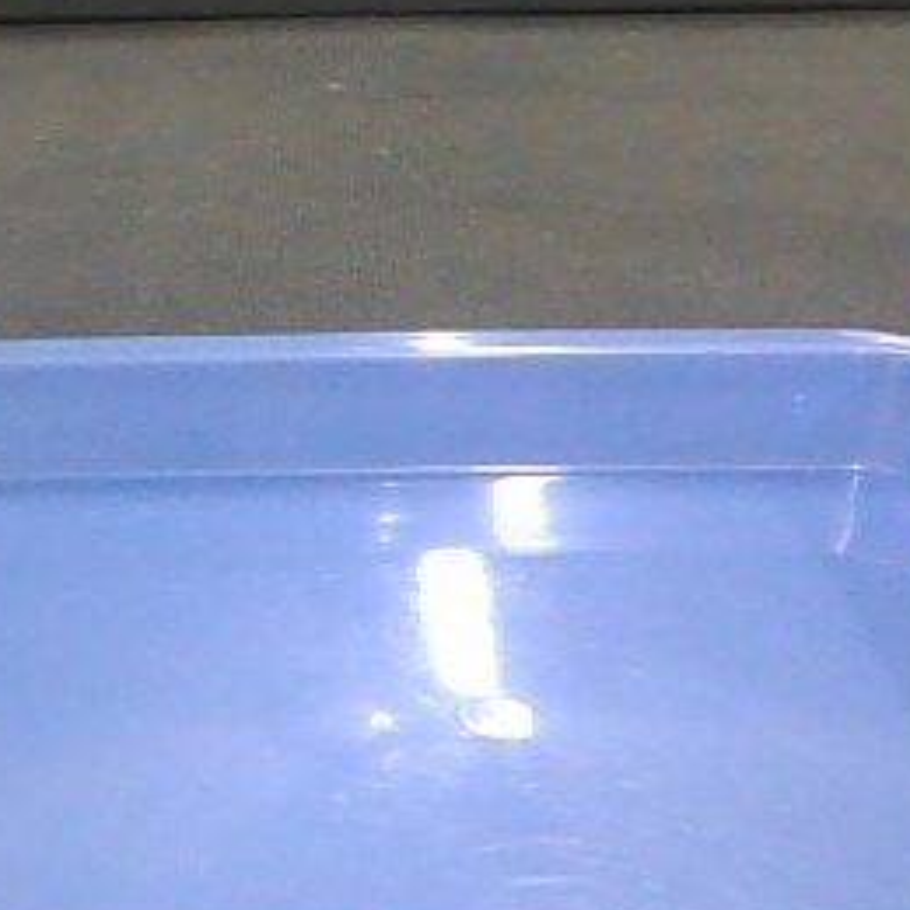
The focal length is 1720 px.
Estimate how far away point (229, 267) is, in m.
0.600
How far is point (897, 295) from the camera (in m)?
0.560
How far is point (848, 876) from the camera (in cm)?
29.0
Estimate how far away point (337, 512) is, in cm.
41.3
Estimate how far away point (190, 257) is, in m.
0.610
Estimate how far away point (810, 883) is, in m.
0.286
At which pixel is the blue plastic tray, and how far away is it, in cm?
(768, 754), 32.0 cm
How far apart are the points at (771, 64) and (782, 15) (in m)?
0.127
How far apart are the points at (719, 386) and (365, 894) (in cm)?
19.3
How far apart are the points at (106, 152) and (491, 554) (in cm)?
40.8
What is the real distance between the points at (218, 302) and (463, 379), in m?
0.157
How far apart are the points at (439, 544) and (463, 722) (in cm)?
7.1
